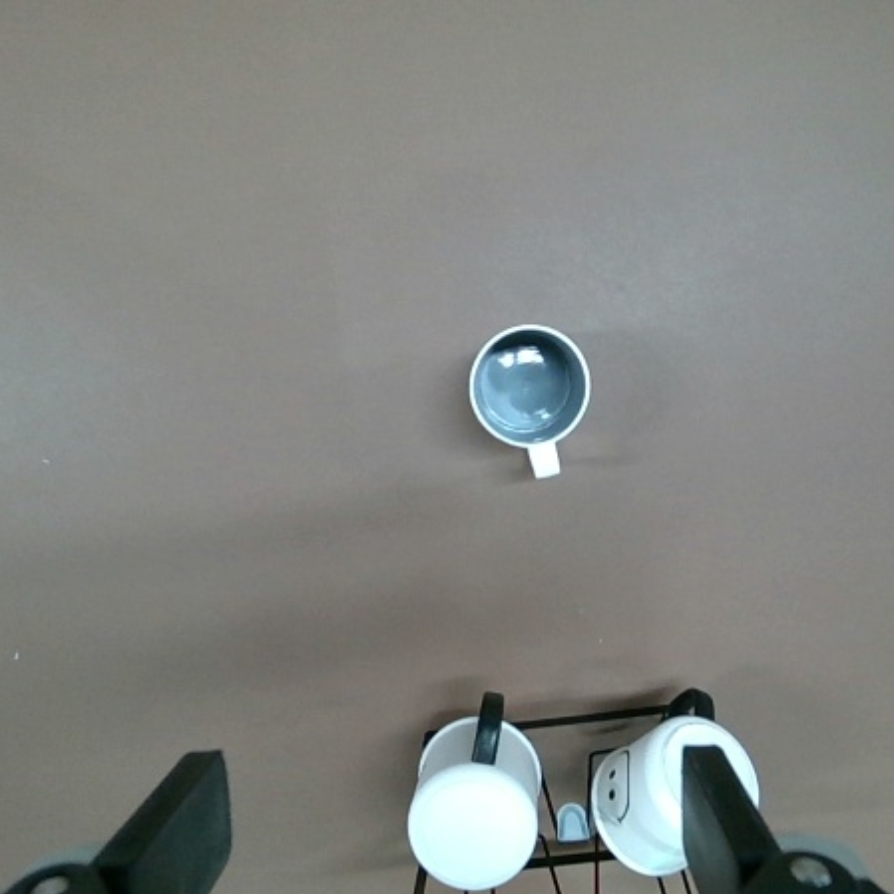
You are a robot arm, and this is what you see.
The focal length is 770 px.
Current distance from fingertips to the cup at [472, 811] in inches? Number only.
14.8
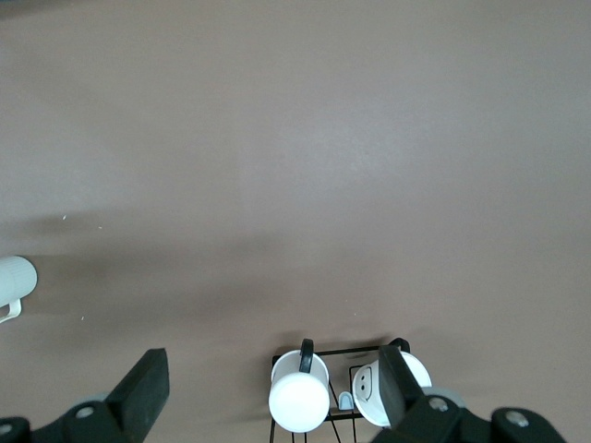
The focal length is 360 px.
Current distance from fingertips to the cup at [298, 396] in inches? Number only.
15.2
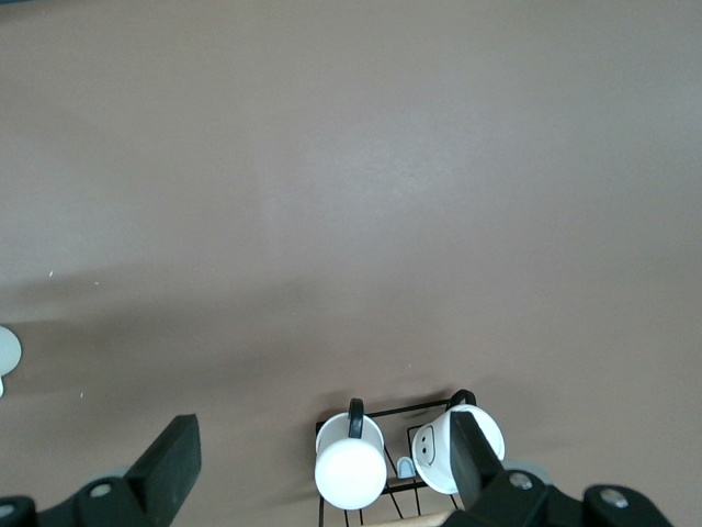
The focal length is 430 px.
Current distance from fingertips to the cup at [349, 467] in inches? Number only.
15.2
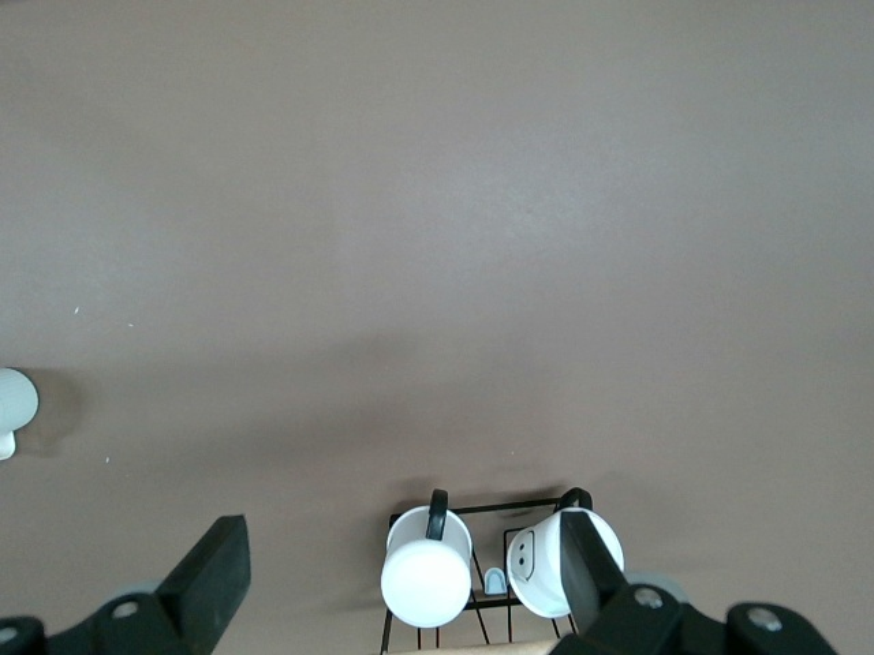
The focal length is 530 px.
Current distance from fingertips to the cup at [429, 546] in inches? Number only.
14.5
